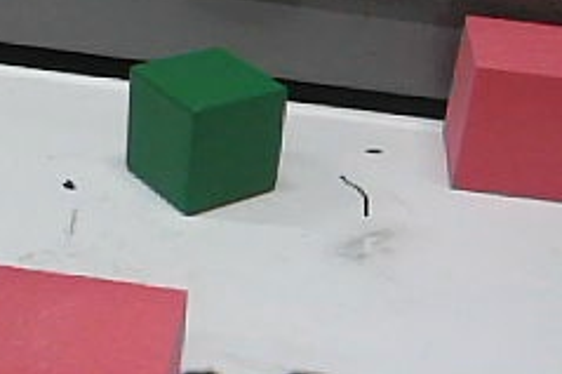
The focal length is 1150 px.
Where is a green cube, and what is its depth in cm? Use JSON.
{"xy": [203, 111], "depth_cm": 45.0}
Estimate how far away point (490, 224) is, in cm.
49.2
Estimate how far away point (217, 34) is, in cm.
57.0
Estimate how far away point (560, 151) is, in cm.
50.1
